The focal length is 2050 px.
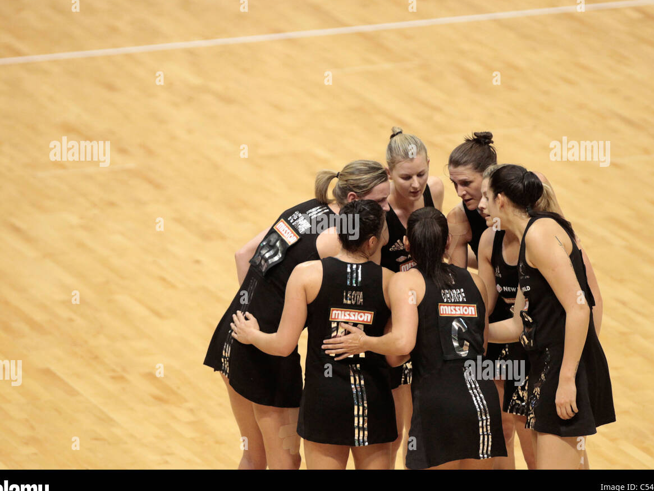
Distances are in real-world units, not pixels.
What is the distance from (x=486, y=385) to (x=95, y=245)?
26.6 feet

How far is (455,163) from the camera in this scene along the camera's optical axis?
963 centimetres

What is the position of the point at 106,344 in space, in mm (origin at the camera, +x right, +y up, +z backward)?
(-1491, -666, -13851)

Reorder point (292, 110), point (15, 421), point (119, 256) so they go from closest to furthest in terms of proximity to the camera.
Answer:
point (15, 421) < point (119, 256) < point (292, 110)

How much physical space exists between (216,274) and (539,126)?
15.3ft

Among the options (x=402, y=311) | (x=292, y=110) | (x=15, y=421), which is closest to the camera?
(x=402, y=311)

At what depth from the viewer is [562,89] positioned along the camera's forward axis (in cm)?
2006

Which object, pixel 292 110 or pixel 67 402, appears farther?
pixel 292 110

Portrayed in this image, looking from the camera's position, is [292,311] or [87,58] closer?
[292,311]

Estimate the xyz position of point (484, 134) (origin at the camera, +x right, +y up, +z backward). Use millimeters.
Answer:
(739, 521, -9634)

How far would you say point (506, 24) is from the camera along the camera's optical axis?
866 inches

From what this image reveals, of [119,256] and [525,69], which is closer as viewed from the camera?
[119,256]

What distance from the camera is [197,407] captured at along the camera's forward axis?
12.6 meters

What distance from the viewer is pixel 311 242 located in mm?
8938

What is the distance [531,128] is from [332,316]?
10.9 metres

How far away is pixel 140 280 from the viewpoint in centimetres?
1532

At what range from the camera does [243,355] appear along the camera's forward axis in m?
9.25

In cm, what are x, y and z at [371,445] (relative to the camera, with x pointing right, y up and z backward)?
(19, -83, -853)

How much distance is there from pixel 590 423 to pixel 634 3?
15.3 meters

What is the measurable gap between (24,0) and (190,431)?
11.8 metres

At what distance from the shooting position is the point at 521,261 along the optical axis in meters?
8.30

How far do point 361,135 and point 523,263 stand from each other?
34.7 ft

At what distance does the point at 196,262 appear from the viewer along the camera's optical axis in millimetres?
15735
